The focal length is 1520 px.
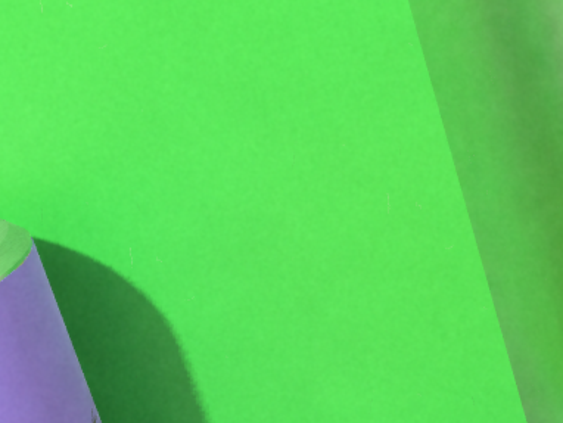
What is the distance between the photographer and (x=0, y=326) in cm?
32.6

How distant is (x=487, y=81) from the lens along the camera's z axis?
41.8cm

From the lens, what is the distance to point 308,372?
1.229 ft

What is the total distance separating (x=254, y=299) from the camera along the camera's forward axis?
370 millimetres

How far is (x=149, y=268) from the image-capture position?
373 millimetres

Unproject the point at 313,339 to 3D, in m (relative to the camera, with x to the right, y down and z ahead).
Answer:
(0.008, 0.031, 0.371)

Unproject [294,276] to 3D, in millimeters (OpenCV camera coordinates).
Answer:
(3, 16, 365)

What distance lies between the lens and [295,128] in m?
0.351

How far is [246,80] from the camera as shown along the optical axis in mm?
349

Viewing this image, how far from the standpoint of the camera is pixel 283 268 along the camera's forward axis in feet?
1.199

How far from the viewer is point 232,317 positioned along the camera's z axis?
37.3cm
